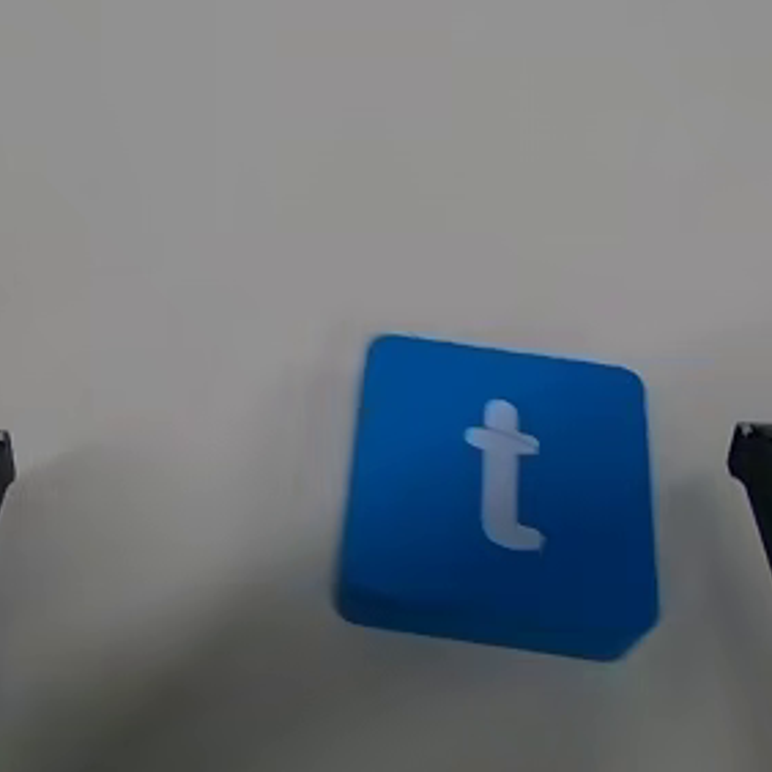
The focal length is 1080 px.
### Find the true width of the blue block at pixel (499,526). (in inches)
Looks like 1.2 in.

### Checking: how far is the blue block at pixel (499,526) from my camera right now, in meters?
The blue block at pixel (499,526) sits about 0.105 m away.

